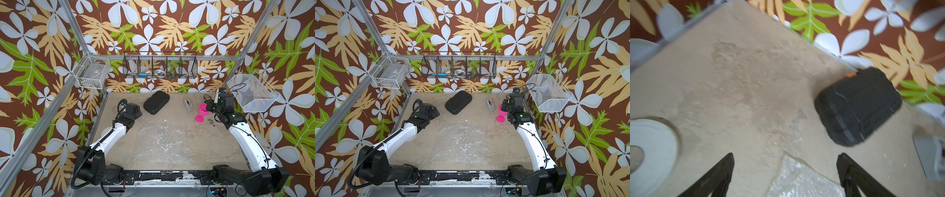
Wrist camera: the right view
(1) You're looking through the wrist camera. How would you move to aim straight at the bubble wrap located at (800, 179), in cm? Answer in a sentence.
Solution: You point straight at the bubble wrap located at (800, 179) after moving 2.8 centimetres right and 16.3 centimetres down.
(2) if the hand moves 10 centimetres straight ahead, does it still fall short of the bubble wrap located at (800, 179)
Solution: no
